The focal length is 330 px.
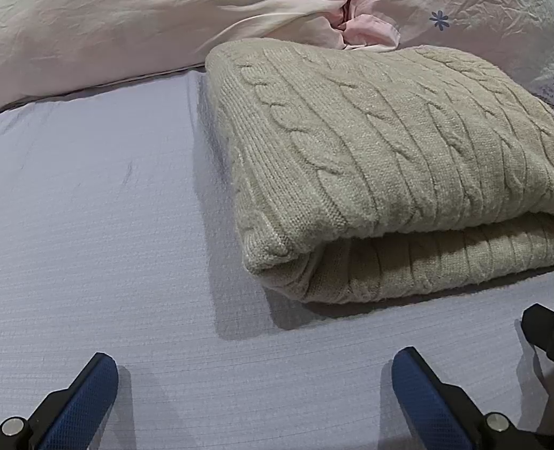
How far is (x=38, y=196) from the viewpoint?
0.526 feet

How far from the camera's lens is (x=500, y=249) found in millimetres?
122

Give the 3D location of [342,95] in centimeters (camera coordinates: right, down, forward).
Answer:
(2.5, -4.9, 11.5)

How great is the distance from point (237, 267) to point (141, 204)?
63mm

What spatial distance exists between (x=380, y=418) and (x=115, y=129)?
230 mm

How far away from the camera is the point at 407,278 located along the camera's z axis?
11.8 centimetres

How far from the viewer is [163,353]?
105mm

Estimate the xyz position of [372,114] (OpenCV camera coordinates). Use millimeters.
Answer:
(34, -39, 108)

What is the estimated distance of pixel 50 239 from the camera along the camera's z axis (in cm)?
13.6

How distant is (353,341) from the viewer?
0.11 metres

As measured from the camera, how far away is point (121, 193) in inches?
6.26

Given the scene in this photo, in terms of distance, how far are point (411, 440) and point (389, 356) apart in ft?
0.10

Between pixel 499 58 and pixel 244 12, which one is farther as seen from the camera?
pixel 499 58

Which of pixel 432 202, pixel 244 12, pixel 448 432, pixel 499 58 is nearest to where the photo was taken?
pixel 448 432

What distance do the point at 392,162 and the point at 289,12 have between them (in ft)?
0.83

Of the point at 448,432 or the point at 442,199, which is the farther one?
the point at 442,199

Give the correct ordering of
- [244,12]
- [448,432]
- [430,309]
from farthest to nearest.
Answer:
1. [244,12]
2. [430,309]
3. [448,432]

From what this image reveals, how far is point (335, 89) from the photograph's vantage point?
0.385ft

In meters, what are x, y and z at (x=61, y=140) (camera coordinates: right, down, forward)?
(-0.159, -0.068, 0.204)

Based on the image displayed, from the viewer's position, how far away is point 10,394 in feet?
0.27

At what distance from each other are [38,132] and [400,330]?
29.6 centimetres

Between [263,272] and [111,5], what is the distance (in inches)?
11.37

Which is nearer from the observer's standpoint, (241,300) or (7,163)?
(241,300)
